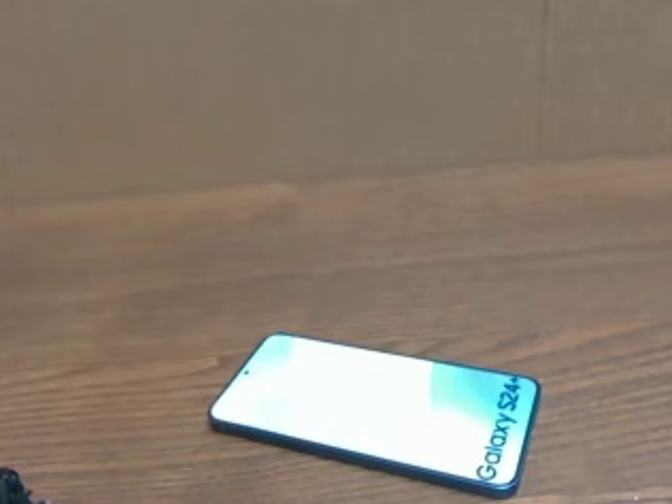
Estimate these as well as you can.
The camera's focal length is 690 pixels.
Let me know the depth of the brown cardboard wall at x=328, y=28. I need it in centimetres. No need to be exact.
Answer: That's 57 centimetres.
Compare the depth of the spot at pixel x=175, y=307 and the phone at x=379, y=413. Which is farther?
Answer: The spot at pixel x=175, y=307 is more distant.
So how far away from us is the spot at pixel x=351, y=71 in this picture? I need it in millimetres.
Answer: The depth is 584 millimetres.
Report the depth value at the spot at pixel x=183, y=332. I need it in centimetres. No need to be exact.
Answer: Its depth is about 44 centimetres.
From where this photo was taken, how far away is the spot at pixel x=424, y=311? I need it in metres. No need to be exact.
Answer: 0.43 metres or so.
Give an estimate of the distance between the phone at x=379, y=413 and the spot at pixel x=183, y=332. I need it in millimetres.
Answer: They're about 154 millimetres apart.
